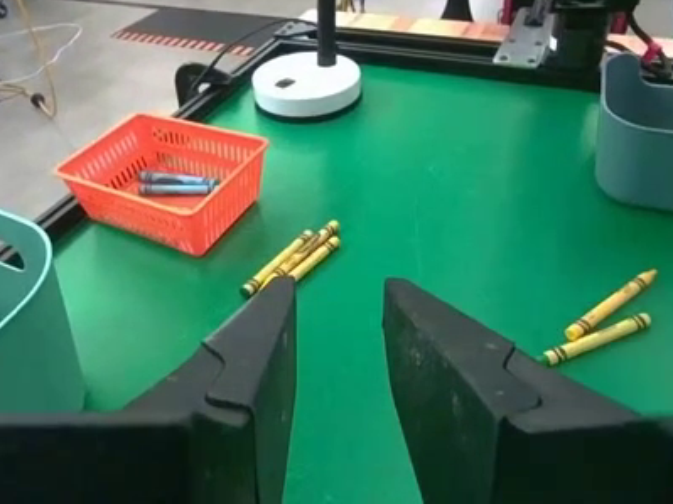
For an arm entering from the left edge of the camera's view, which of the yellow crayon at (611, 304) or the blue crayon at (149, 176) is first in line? the blue crayon
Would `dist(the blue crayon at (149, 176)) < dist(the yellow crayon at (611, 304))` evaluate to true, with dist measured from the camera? no
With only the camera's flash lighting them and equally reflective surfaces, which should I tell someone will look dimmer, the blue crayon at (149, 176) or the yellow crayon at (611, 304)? the blue crayon
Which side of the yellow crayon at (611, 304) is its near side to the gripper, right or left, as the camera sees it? left
